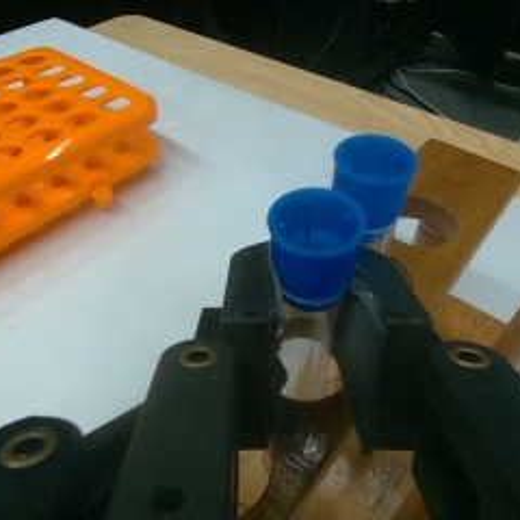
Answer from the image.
The real-world length of the blue cap located at <315, 219> comes to approximately 20 millimeters.
The real width of the blue cap located at <315, 219> is roughly 15 millimeters.
